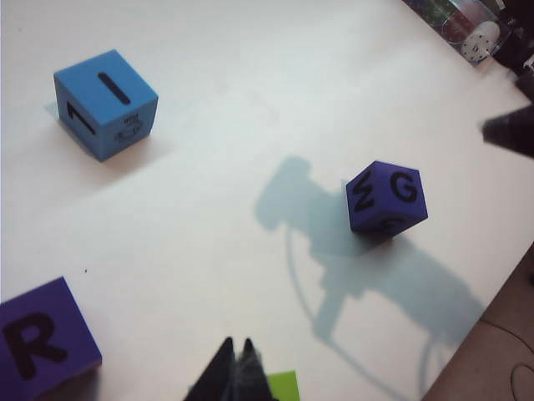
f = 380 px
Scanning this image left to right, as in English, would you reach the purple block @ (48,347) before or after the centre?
Before
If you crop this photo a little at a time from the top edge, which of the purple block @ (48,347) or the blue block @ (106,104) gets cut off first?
The blue block
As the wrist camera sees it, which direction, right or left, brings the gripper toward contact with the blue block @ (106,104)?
Left
